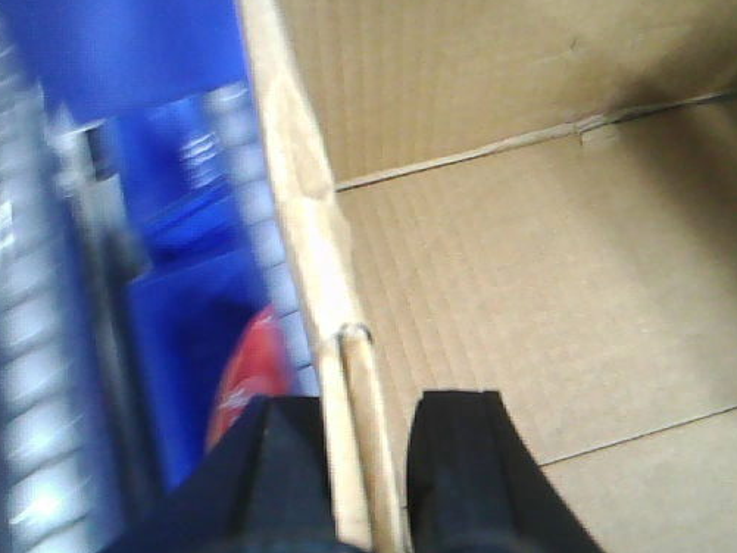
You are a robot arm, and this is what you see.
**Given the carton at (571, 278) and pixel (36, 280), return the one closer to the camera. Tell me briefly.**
Depth-wise, of the carton at (571, 278) and pixel (36, 280), the nearer is the carton at (571, 278).

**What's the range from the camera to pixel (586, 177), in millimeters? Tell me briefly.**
The camera is separated from pixel (586, 177) by 355 mm.

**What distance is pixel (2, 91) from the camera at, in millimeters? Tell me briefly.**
From the lens, pixel (2, 91) is about 492 mm away.

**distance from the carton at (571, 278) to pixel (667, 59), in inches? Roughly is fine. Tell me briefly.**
The distance from the carton at (571, 278) to pixel (667, 59) is 4 in.

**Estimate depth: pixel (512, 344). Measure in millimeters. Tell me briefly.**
In this image, the depth of pixel (512, 344) is roughly 313 mm.

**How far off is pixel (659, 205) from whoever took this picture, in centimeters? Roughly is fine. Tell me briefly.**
In this image, the depth of pixel (659, 205) is roughly 35 cm.

